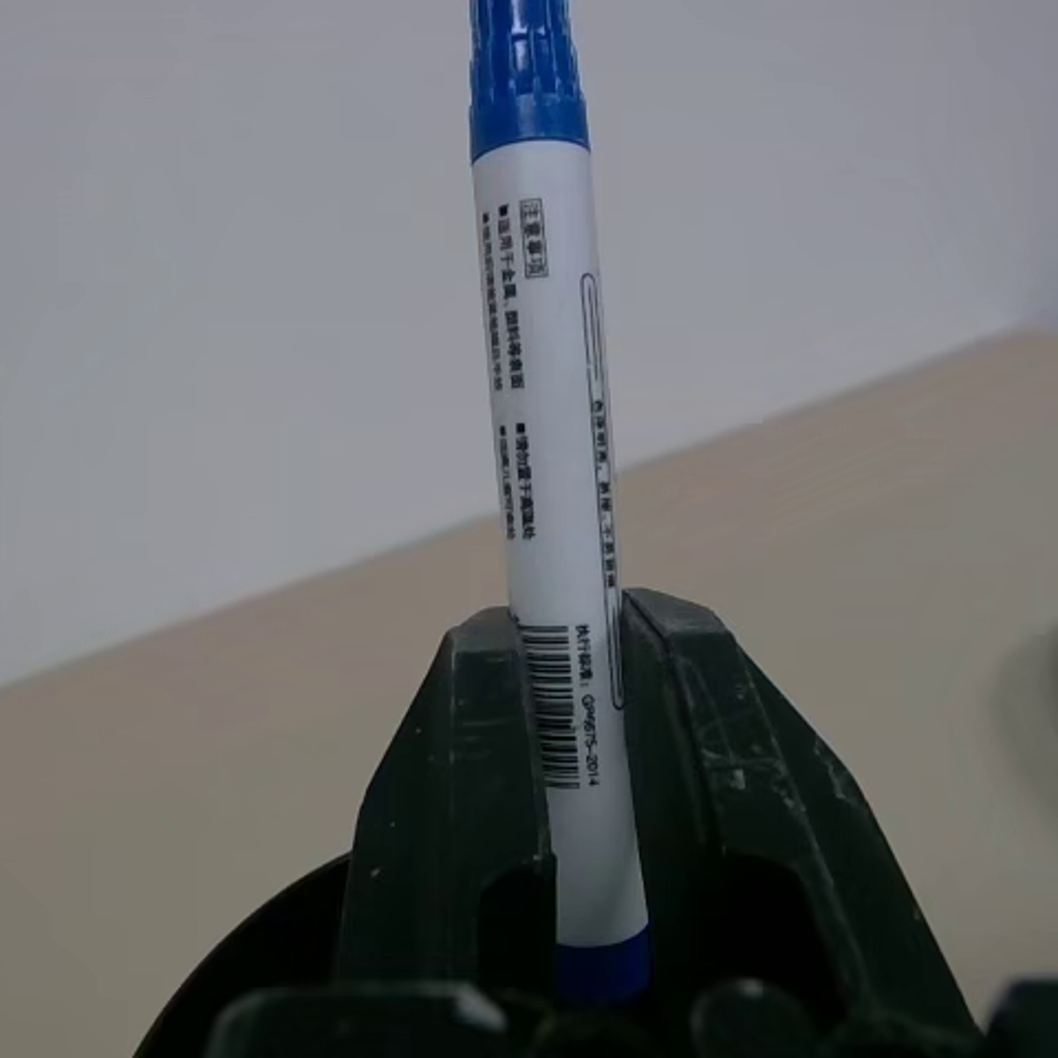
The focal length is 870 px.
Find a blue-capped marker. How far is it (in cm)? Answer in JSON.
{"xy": [541, 292], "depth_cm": 8.9}
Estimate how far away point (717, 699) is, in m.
0.072
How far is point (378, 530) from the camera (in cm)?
57.8
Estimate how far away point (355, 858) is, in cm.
6.3
